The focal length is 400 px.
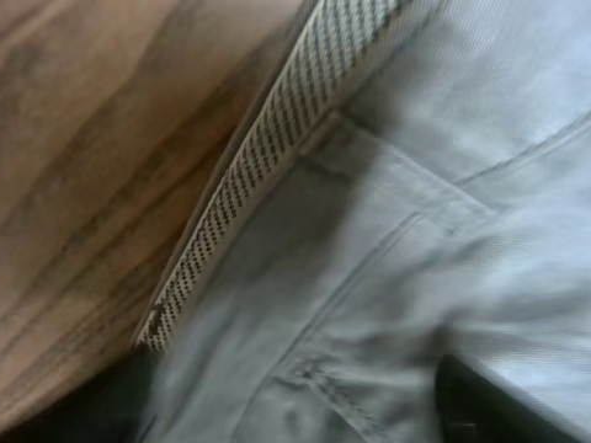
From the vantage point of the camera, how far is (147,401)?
8.6cm

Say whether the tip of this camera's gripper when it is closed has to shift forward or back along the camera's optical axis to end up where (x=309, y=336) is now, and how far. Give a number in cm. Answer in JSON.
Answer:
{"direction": "forward", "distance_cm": 2.3}

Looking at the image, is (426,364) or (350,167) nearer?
(350,167)

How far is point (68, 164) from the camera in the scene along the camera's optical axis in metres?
0.099

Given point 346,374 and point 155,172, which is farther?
point 346,374

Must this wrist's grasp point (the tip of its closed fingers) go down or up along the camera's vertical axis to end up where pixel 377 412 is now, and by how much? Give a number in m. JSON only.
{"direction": "down", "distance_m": 0.029}

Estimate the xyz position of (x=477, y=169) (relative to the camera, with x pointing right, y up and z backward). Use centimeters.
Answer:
(4.6, 1.3, -10.1)

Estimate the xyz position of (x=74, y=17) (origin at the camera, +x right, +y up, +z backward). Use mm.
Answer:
(-48, 44, -87)

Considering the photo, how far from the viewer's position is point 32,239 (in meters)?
0.106

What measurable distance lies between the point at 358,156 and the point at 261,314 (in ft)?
0.172

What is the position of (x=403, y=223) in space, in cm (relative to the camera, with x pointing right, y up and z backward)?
(2.8, 0.0, -10.5)

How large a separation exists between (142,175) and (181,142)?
0.044 feet

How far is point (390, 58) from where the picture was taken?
0.091 metres

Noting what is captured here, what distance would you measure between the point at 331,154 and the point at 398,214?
24mm

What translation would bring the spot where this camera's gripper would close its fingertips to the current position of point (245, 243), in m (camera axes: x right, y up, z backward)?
(-0.013, 0.028, -0.012)

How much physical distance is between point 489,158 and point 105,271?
0.106 meters

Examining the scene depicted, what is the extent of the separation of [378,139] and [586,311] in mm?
85

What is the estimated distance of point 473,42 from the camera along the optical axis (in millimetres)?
90

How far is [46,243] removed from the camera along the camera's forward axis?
10.6cm

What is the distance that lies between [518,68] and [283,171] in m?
0.060

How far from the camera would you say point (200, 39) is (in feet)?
0.294

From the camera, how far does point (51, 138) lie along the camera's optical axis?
9.6 centimetres

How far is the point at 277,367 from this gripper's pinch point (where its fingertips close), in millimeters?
30

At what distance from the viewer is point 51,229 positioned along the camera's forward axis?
0.105 metres
